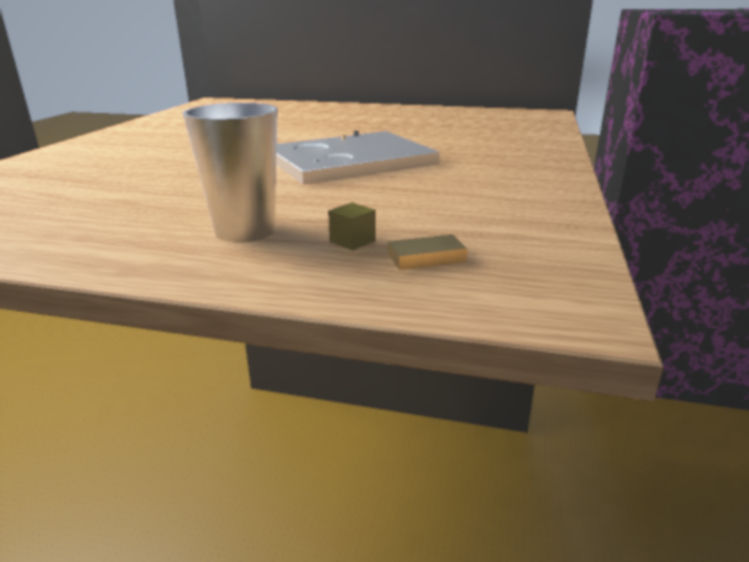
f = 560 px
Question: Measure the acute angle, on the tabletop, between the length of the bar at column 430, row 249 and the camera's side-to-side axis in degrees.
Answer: 15

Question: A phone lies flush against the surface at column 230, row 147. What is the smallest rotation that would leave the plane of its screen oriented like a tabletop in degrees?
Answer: 84

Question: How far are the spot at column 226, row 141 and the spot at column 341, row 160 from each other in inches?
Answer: 10.8

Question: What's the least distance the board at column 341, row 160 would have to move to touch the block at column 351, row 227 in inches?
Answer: 6.7

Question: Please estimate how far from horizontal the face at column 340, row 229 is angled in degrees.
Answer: 90

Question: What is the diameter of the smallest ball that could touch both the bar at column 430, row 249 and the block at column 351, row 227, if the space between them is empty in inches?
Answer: 1.1

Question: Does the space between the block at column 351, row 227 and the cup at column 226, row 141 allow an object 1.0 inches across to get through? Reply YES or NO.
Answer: YES

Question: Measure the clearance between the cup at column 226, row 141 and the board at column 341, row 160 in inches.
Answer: 4.9

